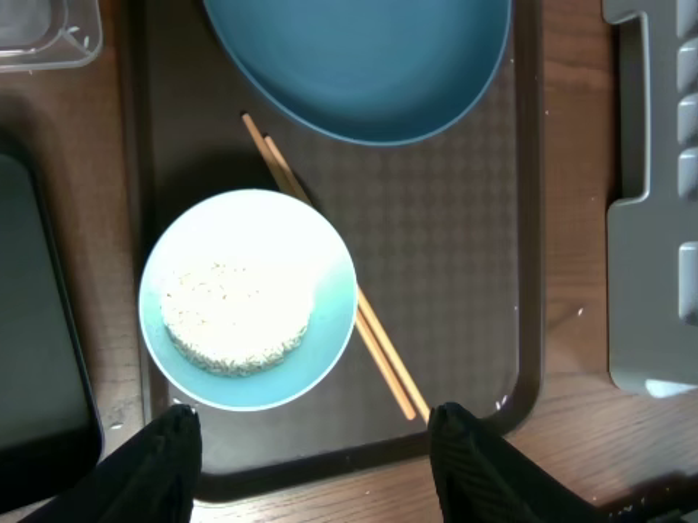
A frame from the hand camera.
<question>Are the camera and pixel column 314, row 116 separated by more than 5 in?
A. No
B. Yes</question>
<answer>B</answer>
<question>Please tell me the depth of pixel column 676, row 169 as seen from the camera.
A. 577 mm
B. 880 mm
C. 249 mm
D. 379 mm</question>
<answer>D</answer>
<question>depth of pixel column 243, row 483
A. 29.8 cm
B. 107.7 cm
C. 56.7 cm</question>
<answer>A</answer>
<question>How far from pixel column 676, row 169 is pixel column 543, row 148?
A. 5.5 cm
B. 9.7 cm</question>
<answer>B</answer>
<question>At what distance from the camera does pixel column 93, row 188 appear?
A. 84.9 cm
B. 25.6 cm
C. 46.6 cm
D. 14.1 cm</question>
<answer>B</answer>
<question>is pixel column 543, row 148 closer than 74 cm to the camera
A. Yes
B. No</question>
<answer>A</answer>
